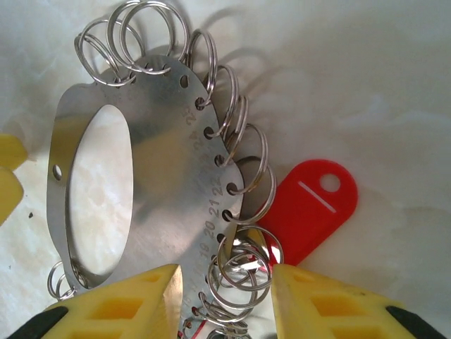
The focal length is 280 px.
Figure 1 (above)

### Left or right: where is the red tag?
right

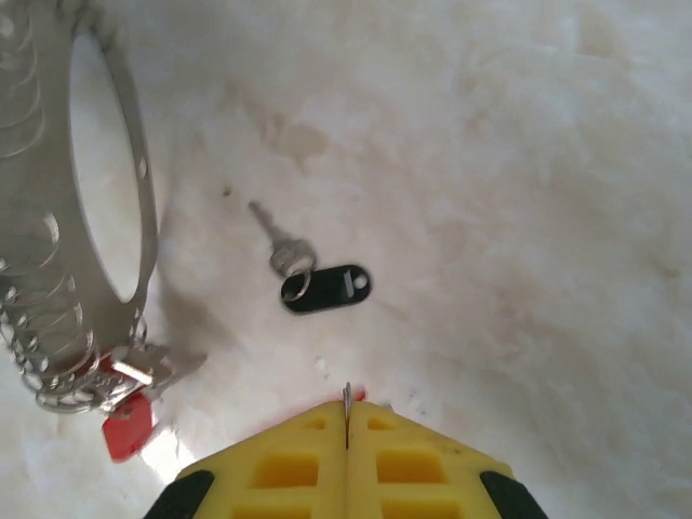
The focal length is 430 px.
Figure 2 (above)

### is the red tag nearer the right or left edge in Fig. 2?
left

